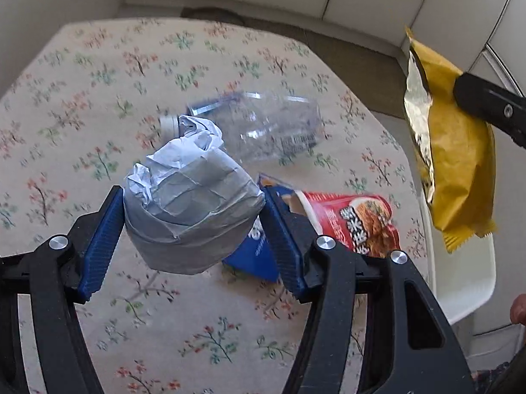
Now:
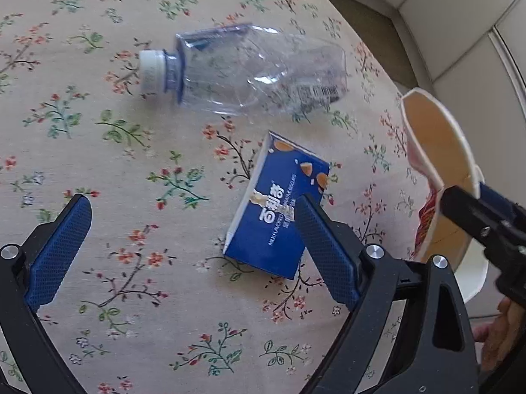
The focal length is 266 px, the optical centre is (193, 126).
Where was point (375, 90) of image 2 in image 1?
[359, 132]
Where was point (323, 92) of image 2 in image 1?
[302, 140]
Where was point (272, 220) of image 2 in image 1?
[257, 237]
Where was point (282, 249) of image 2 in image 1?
[266, 260]
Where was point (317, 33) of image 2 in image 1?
[305, 90]
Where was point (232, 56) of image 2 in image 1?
[230, 118]
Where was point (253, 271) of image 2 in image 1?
[246, 277]
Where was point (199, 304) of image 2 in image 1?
[204, 301]
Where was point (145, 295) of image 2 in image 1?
[163, 292]
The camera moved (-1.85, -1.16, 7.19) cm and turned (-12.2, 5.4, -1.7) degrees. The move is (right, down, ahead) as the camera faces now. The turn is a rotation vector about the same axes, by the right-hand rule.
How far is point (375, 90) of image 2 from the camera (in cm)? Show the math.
Match in image 1: (359, 132)
Lens distortion: too large to triangulate
Estimated depth ≈ 26.4 cm
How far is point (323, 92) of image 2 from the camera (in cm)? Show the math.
Match in image 1: (302, 140)
Lens distortion: too large to triangulate
Estimated depth ≈ 20.5 cm
